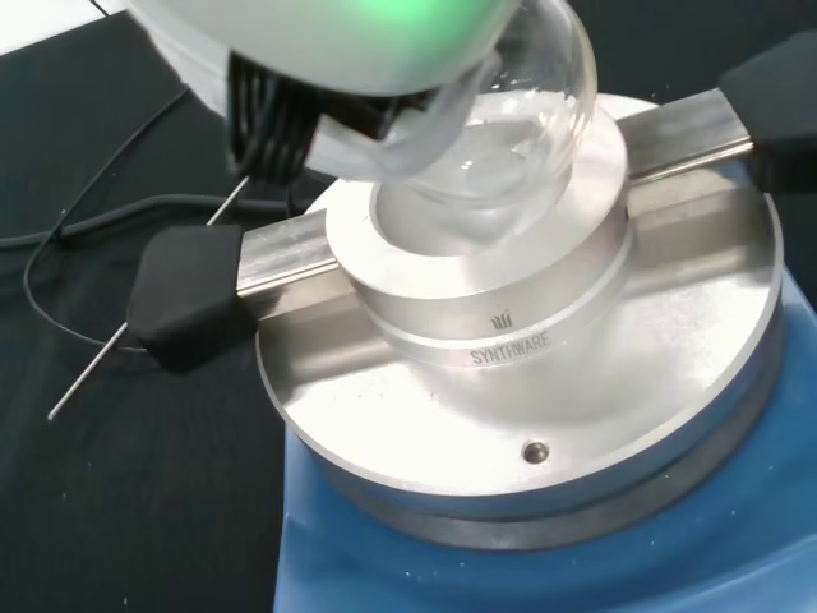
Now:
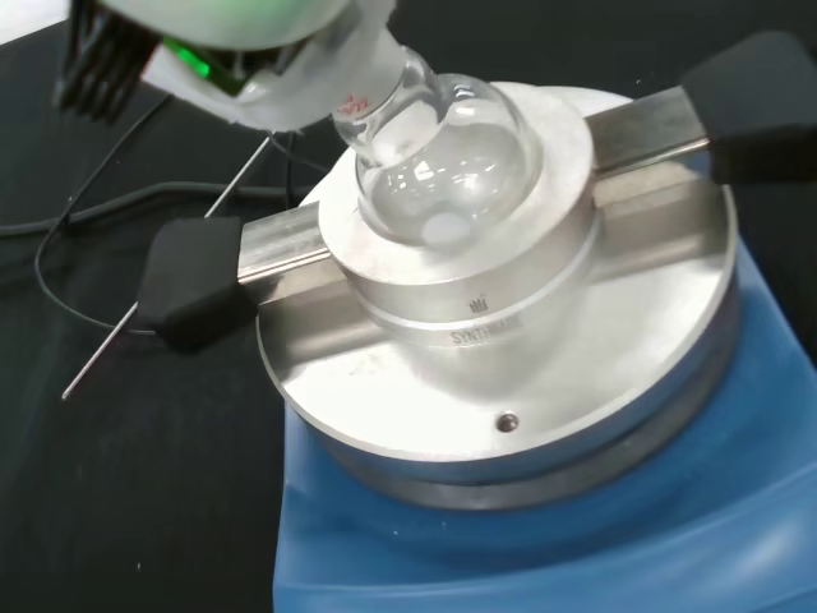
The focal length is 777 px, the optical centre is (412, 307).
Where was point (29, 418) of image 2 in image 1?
[14, 440]
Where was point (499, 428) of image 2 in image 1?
[527, 458]
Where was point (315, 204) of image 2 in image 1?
[322, 212]
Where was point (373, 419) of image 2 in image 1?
[384, 447]
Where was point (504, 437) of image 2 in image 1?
[533, 469]
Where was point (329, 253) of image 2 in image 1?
[338, 264]
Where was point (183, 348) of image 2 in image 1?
[176, 366]
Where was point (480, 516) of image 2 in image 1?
[501, 555]
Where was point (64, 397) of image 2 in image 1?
[50, 418]
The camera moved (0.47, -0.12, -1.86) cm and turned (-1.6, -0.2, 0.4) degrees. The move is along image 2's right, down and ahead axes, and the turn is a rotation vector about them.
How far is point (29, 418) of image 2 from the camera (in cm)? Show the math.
Same point in image 1: (14, 440)
Lens distortion: small
Corrected for the turn = (14, 440) rotated by (1.6, 0.2, -0.4) degrees = (20, 420)
Parallax in x = 20 - 29 = -9 px, too small to triangulate
Depth ~ 38.3 cm
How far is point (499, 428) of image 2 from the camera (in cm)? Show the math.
Same point in image 1: (527, 458)
Lens distortion: small
Corrected for the turn = (527, 458) rotated by (1.6, 0.2, -0.4) degrees = (530, 435)
Parallax in x = 530 - 499 = 31 px
Pixels from centre = 530 - 412 = 118 px
Depth = (focal length * move right - pixels from centre * move ahead) / parallax = (777 * 0.47 - 118 * (-1.86)) / 31 = (365.19 - (-219.48)) / 31 = 584.67 / 31 = 18.9 cm
